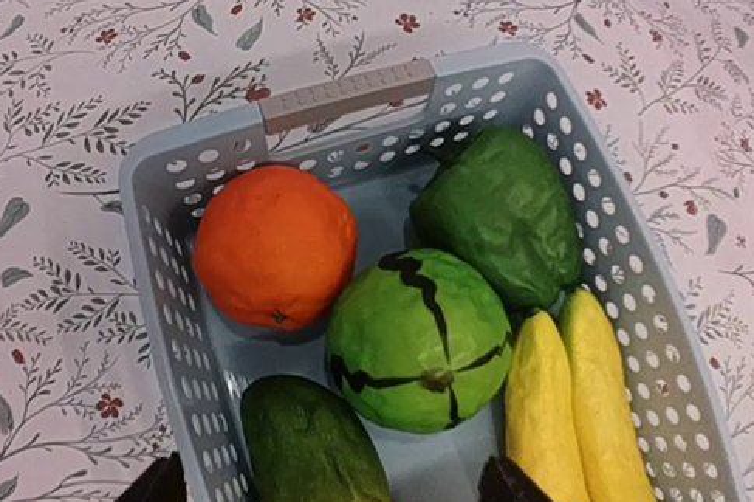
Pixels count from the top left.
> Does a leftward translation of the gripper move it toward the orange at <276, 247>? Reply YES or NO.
YES.
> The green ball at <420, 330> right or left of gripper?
Right.
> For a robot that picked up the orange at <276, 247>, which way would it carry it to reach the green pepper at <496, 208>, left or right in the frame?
Right.
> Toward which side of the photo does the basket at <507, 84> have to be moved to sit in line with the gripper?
Left.
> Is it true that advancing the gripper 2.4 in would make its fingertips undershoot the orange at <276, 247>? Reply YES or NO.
YES.
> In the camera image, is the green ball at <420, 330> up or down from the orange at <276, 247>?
Down.
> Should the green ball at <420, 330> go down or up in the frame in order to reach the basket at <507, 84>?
Up.
